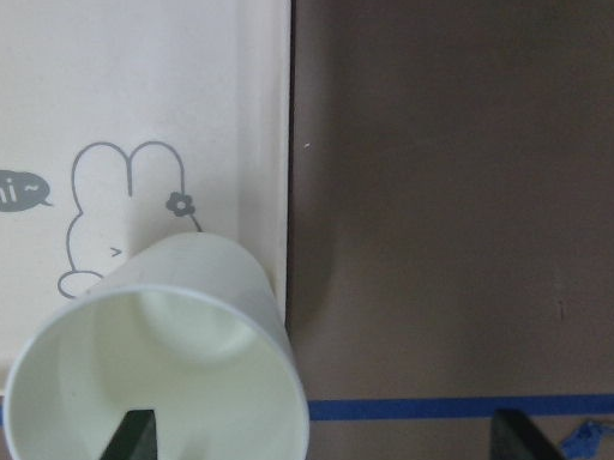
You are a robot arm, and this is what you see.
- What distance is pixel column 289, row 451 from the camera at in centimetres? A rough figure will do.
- 15 centimeters
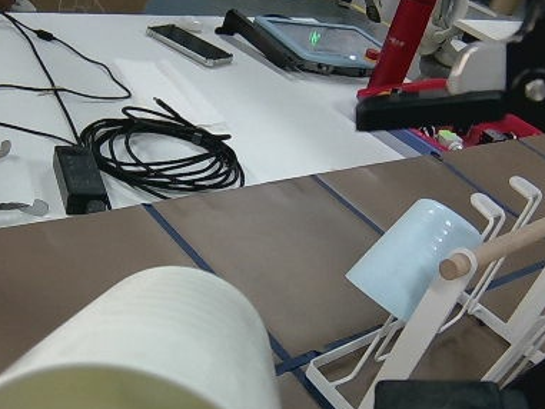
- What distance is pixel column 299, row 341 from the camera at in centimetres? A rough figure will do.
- 57 centimeters
